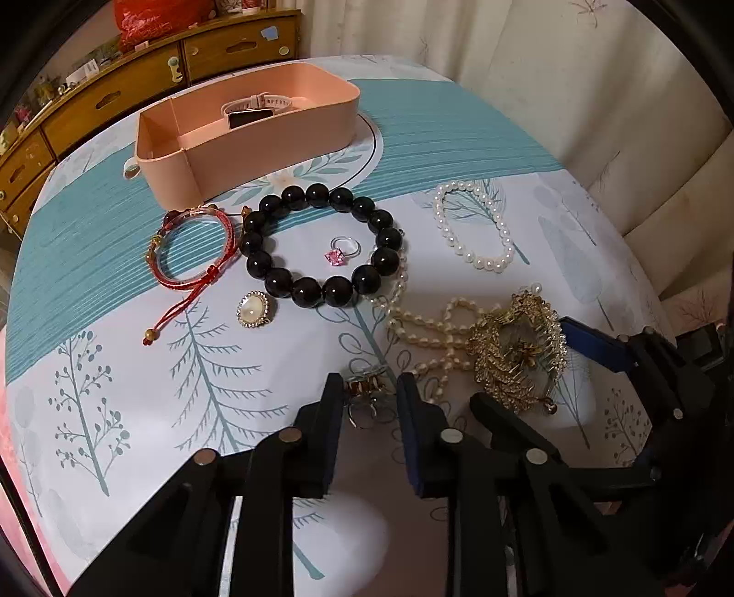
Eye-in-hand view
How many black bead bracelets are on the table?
There is one black bead bracelet.
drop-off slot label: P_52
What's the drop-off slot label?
P_52
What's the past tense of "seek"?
Sought
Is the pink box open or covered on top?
It is open on top.
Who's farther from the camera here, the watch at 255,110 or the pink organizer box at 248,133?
The watch is the more distant one.
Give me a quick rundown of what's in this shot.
Black gripper jaws reach over a leaf-patterned tabletop scattered with jewelry, with a pink box, wooden drawers and a pale curtain further back.
